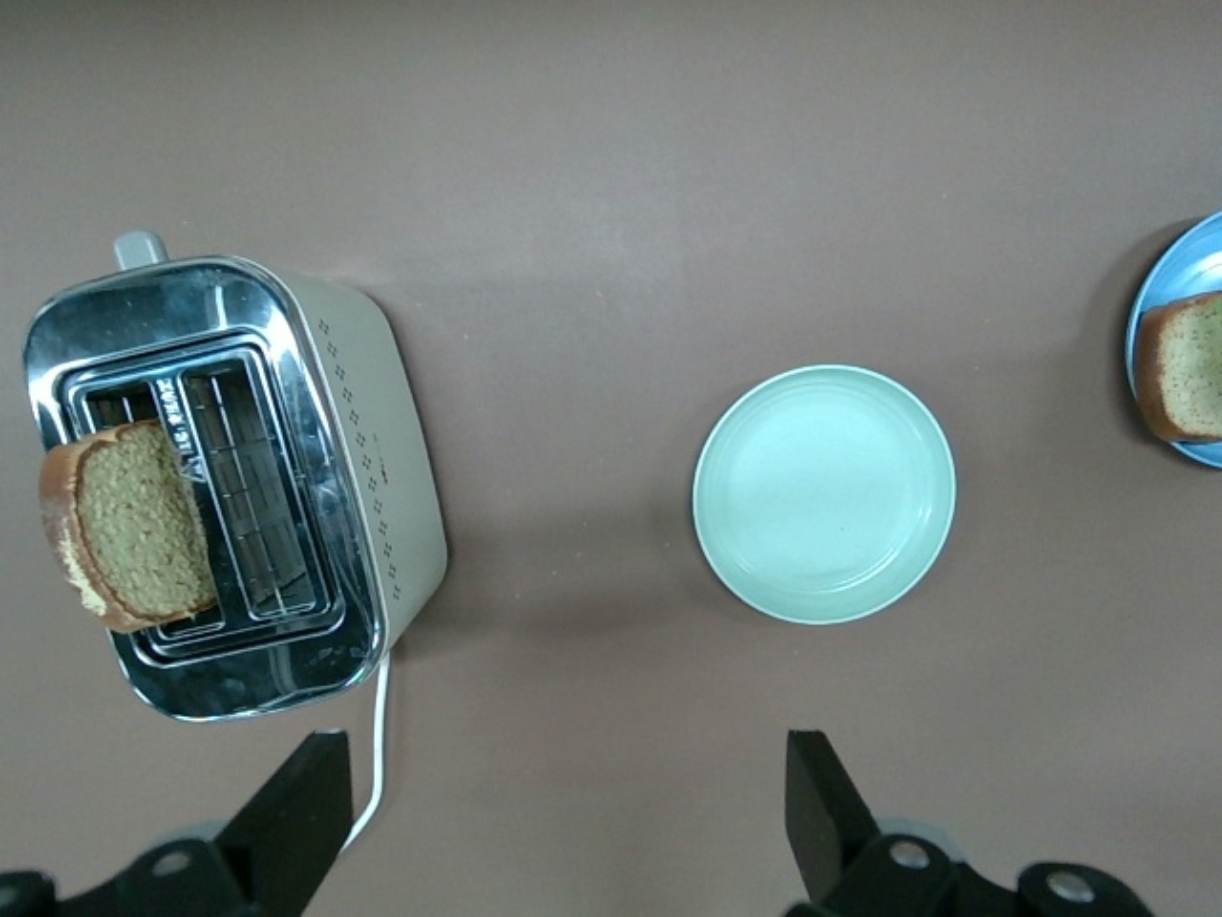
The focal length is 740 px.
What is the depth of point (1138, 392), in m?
0.55
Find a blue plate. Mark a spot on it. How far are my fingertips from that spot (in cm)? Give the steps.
Where the fingertips would meet: at (570, 746), depth ≈ 16.4 cm
Blue plate: at (825, 472), depth ≈ 56.9 cm
Ahead = object depth − fingertip depth = 56.9 − 16.4 = 40.5 cm
Right of the fingertips ≈ 17.1 cm
Down from the fingertips ≈ -5.8 cm
Distance = √(ahead² + right² + down²) = √(40.5² + 17.1² + (-5.8)²) = 44.3 cm
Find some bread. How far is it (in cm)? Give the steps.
Position in the image: (121, 514)
Edges: (93, 434), (155, 622)
Apparent size = √((155 − 93)² + (622 − 434)²) = 198 px
Physical size ≈ 10.0 cm
Depth = focal length × physical size ÷ apparent size = 740 × 10.0 ÷ 198 = 37.4 cm
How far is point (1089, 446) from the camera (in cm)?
57.3
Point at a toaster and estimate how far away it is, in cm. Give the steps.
Position in the image: (270, 371)
Edges: (174, 260), (324, 696)
Apparent size = √((324 − 174)² + (696 − 260)²) = 461 px
Physical size ≈ 24.3 cm
Depth = focal length × physical size ÷ apparent size = 740 × 24.3 ÷ 461 = 39.0 cm
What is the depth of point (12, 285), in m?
0.55
